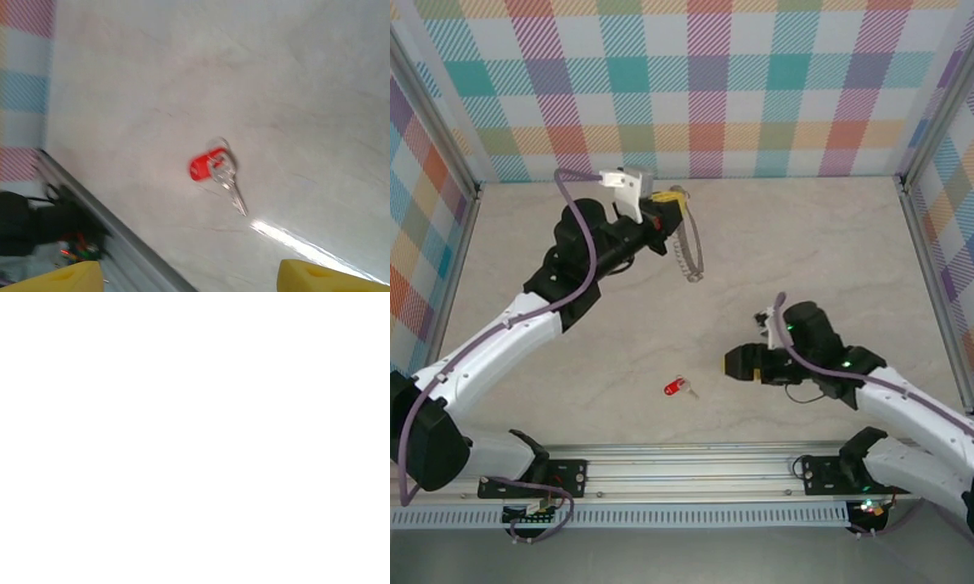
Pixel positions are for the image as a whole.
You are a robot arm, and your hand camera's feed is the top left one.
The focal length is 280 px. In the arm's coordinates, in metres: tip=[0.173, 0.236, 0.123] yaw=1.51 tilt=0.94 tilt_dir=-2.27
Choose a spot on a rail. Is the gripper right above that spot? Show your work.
Rail: at (139, 282)
Where the gripper would land: (325, 231)
Offset right in the image ≈ -0.212 m
Offset up in the image ≈ -0.087 m
Image right, in the arm's axes = (cos(yaw), sin(yaw)) = (cos(1.51), sin(1.51)) = (0.061, 0.998)
Image up, in the arm's axes = (-sin(yaw), cos(yaw)) = (-0.998, 0.061)
Move = offset right · image right + offset up · image up = -0.212 · (0.061, 0.998) + (-0.087) · (-0.998, 0.061) = (0.074, -0.217) m
Target = tip + move = (0.173, 0.236) + (0.074, -0.217) = (0.247, 0.019) m
Length of the move = √(0.074² + (-0.217)²) = 0.229 m
Lined up (within 0.02 m)? 0.229 ≥ 0.02, so no
